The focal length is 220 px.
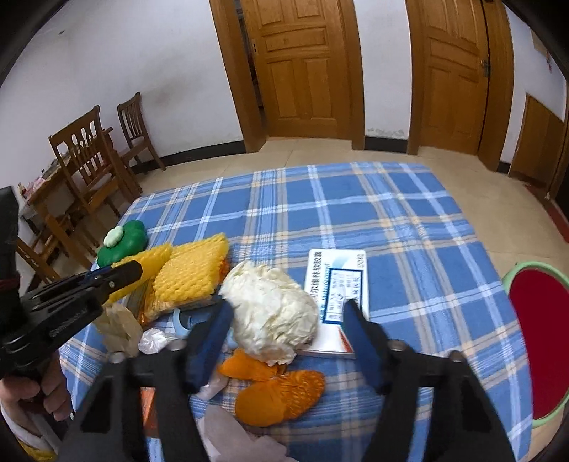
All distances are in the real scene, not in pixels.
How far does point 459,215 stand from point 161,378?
31.3 cm

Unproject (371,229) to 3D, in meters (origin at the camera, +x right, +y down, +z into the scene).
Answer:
(0.091, -0.019, 0.217)

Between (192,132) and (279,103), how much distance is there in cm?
82.6

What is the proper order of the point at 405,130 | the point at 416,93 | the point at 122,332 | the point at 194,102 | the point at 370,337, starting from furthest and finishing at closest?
1. the point at 194,102
2. the point at 405,130
3. the point at 416,93
4. the point at 122,332
5. the point at 370,337

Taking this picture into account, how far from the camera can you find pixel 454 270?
164 mm

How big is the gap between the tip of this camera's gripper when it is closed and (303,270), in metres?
0.070

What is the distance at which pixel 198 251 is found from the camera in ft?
0.611

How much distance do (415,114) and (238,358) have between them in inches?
69.27

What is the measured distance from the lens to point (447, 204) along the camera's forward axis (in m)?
0.224

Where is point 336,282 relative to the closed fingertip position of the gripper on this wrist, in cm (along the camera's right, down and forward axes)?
(3.8, -1.0, 3.1)

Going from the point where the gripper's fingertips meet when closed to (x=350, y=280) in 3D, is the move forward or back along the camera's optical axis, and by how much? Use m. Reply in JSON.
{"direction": "forward", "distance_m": 0.030}

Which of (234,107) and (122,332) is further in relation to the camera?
(234,107)

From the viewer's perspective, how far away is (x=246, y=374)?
126 millimetres

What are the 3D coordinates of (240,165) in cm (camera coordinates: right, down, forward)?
(-35.1, -63.3, 160.1)

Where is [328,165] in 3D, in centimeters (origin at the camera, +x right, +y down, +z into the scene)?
(6.7, -12.5, 31.7)

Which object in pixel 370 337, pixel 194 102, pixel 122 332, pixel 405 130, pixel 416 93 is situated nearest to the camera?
pixel 370 337

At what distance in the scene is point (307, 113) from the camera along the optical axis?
161.1 cm

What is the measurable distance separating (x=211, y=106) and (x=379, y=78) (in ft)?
4.286

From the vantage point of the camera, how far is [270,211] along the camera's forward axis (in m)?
0.261

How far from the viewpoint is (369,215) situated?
23.1cm

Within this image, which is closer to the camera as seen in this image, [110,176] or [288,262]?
[288,262]

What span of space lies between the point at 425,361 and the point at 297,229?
0.188 metres

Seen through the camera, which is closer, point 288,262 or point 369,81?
point 288,262

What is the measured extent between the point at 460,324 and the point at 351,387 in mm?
106

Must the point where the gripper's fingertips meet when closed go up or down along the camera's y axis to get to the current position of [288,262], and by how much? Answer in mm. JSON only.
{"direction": "up", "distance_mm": 22}

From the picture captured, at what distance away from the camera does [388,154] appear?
142.5 cm

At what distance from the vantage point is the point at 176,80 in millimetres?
1258
